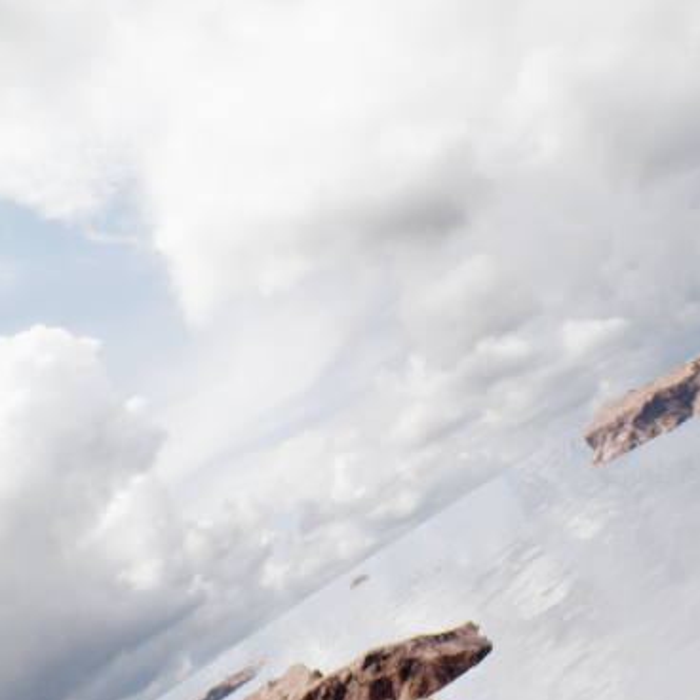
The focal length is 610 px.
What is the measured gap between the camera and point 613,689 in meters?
74.3

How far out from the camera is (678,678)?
68.6 meters

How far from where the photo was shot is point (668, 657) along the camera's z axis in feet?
242

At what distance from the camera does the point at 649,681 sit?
71.3 metres

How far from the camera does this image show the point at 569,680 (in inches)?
3271

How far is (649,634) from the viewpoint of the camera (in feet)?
268
